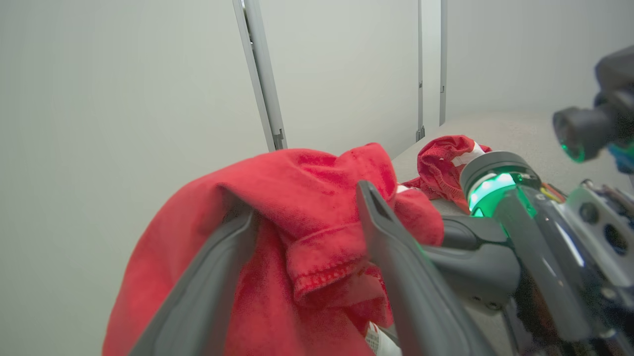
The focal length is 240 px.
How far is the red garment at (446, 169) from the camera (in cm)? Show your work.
Physical size ≈ 13.8 cm
Opposite edges: (435, 199), (460, 135)
Apparent size = √((460 − 435)² + (199 − 135)²) = 69 px
Depth = focal length × physical size / apparent size = 240 × 13.8 / 69 = 48.0 cm
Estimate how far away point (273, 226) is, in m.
0.096
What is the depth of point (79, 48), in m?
0.403
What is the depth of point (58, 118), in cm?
39.8
